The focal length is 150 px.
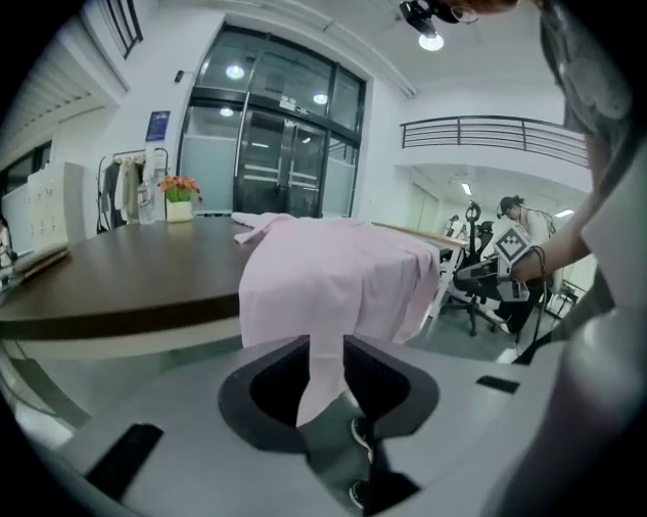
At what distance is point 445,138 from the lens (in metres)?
2.51

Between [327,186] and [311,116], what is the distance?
1.45 meters

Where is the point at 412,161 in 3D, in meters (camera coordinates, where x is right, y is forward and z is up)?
(2.233, 3.216, 2.453)

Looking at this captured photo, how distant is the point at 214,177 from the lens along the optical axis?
2.01m

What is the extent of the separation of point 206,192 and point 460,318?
3.83 metres

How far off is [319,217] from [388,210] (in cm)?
214.7

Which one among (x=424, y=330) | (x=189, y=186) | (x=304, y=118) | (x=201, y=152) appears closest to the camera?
(x=189, y=186)

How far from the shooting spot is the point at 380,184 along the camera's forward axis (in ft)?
11.74

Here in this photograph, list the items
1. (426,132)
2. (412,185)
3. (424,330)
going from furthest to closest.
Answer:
(412,185)
(426,132)
(424,330)

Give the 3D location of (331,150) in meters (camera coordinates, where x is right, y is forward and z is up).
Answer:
(0.170, 2.971, 2.350)

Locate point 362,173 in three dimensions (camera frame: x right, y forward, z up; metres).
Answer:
(0.892, 3.264, 1.983)

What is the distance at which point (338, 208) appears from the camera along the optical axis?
3573 millimetres

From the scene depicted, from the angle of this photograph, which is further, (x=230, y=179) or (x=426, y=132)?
(x=426, y=132)

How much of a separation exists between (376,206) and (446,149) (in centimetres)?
219.3

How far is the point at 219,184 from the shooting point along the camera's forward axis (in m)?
2.10

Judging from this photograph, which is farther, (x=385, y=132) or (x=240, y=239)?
(x=385, y=132)

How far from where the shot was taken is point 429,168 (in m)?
3.17

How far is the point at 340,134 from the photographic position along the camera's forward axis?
2.81m

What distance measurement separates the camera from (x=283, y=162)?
2503 millimetres

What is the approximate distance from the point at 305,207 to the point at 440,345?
299.7 centimetres

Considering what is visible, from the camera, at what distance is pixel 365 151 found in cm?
309.5

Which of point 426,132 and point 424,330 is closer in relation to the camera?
point 424,330

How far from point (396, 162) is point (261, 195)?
3561 millimetres
